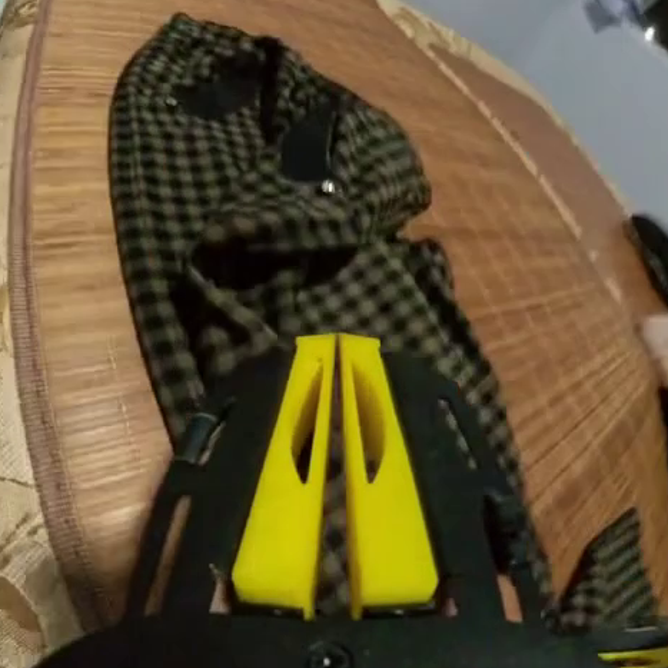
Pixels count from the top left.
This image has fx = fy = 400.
- How far away from the viewer does pixel (x=176, y=219) sit (metres)? Digits only.
= 0.242
- Estimate the distance from the camera to pixel (x=617, y=594). Report lengths in metres. Digits only.
= 0.279
- Estimate the camera's range to pixel (x=555, y=39). Report lengths in metres. Digits only.
= 1.750
- distance from camera to pixel (x=20, y=461) (metres)? Digits only.
= 0.147
- Would you say pixel (x=630, y=118) or pixel (x=665, y=245) is farther from the camera?
= pixel (x=630, y=118)
- What's the distance from my viewpoint to pixel (x=442, y=163) (metres)? Digits only.
= 0.493
- Please determine how far apart pixel (x=617, y=594) and pixel (x=20, y=461) are. Report lengths in metres. Digits only.
= 0.476
